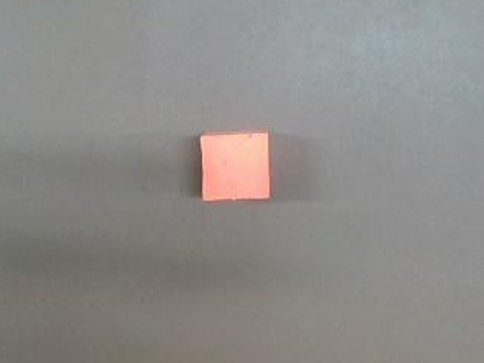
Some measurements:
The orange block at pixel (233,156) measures 0.060 meters across.
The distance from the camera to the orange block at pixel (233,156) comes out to 0.538 meters.
